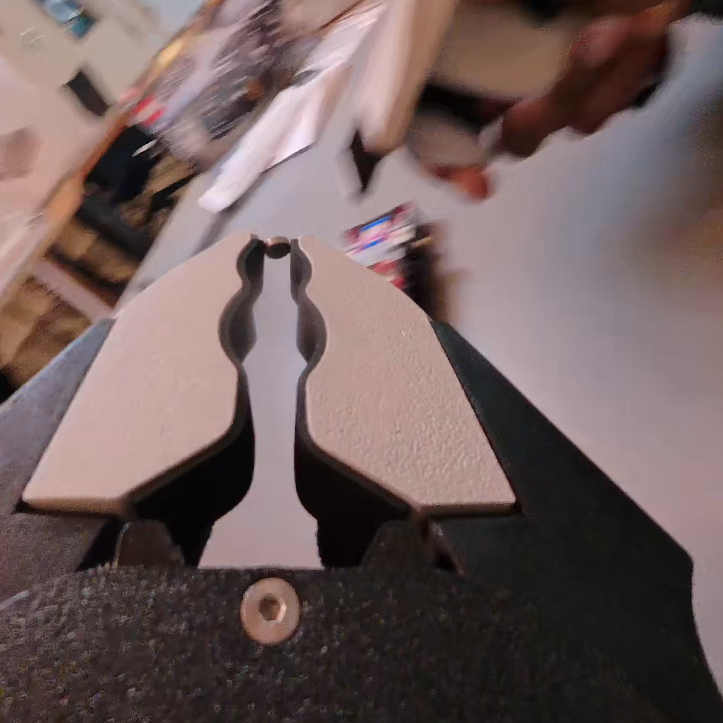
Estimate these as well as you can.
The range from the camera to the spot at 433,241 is 12 in.
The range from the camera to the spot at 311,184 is 17 in.
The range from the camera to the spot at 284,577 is 2 in.
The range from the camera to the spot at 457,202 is 12 in.
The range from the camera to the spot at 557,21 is 6 in.
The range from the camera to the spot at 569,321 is 9 in.
